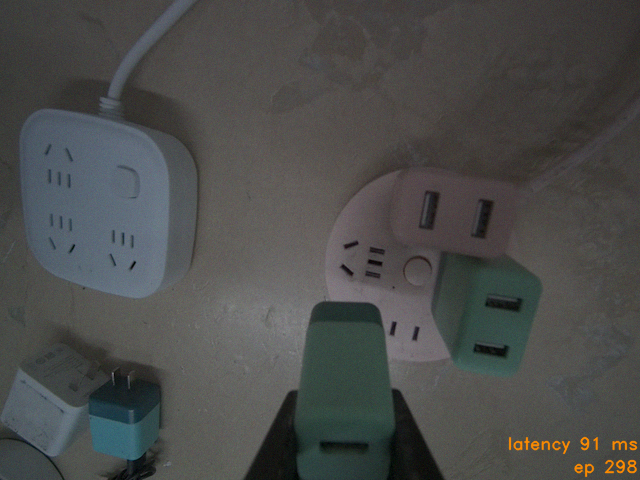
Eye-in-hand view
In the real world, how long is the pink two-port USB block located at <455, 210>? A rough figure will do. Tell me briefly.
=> Around 0.04 meters long.
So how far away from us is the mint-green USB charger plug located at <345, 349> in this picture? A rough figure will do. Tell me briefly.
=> 0.09 meters from the camera.
